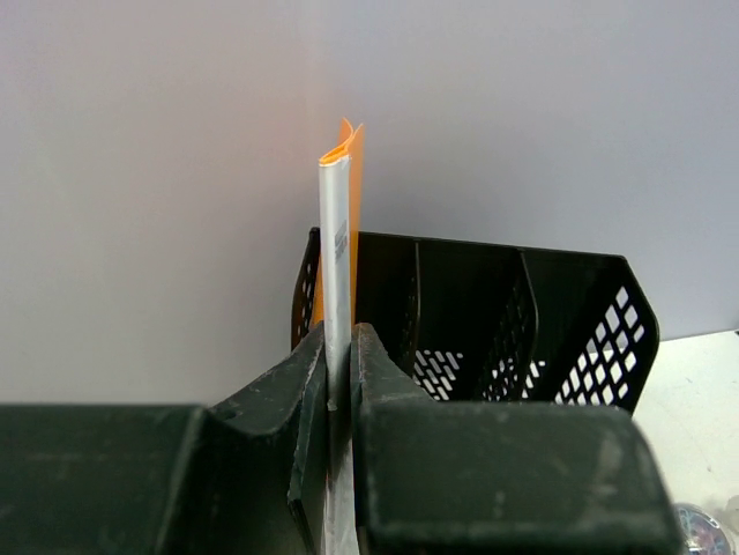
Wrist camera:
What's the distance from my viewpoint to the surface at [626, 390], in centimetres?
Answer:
Its depth is about 33.6 cm.
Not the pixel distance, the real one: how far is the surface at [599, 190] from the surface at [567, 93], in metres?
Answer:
~0.121 m
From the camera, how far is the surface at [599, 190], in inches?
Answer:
That's 17.4 in.
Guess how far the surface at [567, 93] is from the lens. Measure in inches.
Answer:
Close to 14.3 in.
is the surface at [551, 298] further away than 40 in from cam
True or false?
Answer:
false
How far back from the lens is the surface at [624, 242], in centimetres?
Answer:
Around 50.2 cm.
